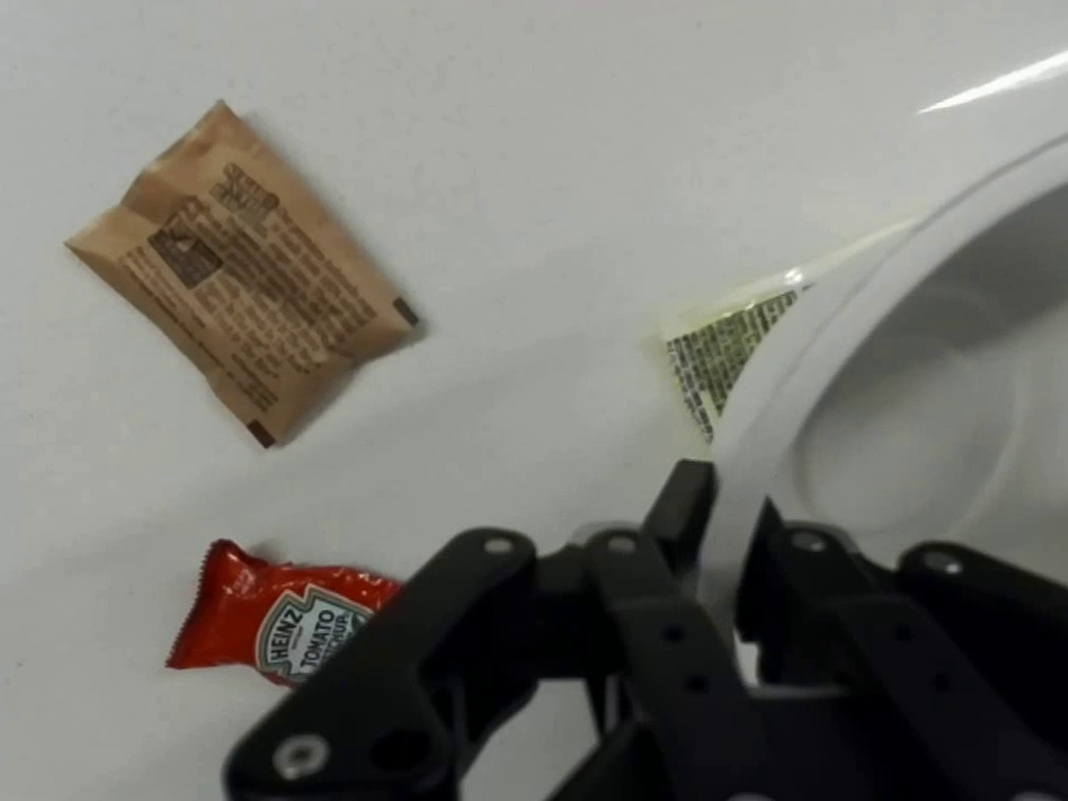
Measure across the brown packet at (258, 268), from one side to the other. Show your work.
Actual size ≈ 4.5 cm
Edges: (177, 344), (323, 208)
Size in the image = √((323 - 177)² + (344 - 208)²) = 200 px
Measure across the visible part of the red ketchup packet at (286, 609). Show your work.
Actual size ≈ 3.0 cm
Edges: (271, 679), (296, 565)
Size in the image = √((296 - 271)² + (679 - 565)²) = 117 px
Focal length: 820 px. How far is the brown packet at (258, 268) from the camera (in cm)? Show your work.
Depth = focal length · actual size / size in the image = 820 · 4.5 / 200 = 18.4 cm
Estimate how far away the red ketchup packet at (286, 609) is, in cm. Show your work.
Depth = focal length · actual size / size in the image = 820 · 3.0 / 117 = 21.0 cm
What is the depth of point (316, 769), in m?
0.08
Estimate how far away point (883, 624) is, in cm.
9.9
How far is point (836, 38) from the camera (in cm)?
18.5
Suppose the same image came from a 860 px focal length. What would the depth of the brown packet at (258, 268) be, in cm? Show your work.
Depth = focal length · actual size / size in the image = 860 · 4.5 / 200 = 19.4 cm
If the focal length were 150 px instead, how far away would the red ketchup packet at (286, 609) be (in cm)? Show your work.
Depth = focal length · actual size / size in the image = 150 · 3.0 / 117 = 3.8 cm
